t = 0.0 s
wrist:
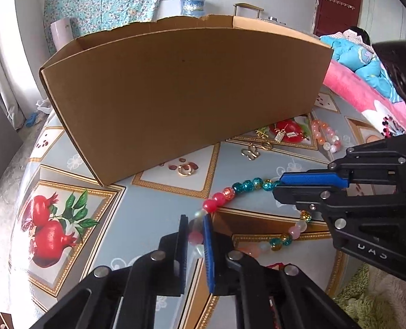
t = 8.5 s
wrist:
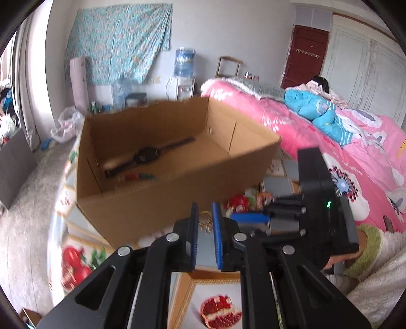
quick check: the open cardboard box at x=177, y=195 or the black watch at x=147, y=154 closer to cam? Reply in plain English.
Depth-wise, of the open cardboard box at x=177, y=195 and the black watch at x=147, y=154, the nearer is the open cardboard box.

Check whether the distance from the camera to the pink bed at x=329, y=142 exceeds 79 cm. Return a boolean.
False

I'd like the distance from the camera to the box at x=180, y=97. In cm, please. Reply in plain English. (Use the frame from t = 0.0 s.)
The box at x=180, y=97 appears at a camera distance of 12.2 cm.

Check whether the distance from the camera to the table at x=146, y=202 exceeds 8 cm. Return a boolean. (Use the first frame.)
True

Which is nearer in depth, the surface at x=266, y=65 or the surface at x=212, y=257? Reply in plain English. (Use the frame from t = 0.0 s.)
Comparing the surface at x=266, y=65 with the surface at x=212, y=257, the nearer to the camera is the surface at x=212, y=257.

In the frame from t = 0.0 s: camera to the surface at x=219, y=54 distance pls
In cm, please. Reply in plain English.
From where the picture was taken, the surface at x=219, y=54 is about 10.8 cm away.

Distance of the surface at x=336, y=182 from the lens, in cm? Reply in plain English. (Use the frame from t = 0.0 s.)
Along the camera's viewing axis, the surface at x=336, y=182 is 10.8 cm out.

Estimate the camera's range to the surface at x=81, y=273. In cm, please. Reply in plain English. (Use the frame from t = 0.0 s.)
The distance between the lens and the surface at x=81, y=273 is 9.5 cm.

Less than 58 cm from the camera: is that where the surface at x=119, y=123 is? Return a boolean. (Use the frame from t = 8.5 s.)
True

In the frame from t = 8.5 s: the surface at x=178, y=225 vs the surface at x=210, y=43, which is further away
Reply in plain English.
Between the surface at x=178, y=225 and the surface at x=210, y=43, the object deeper in the scene is the surface at x=210, y=43.

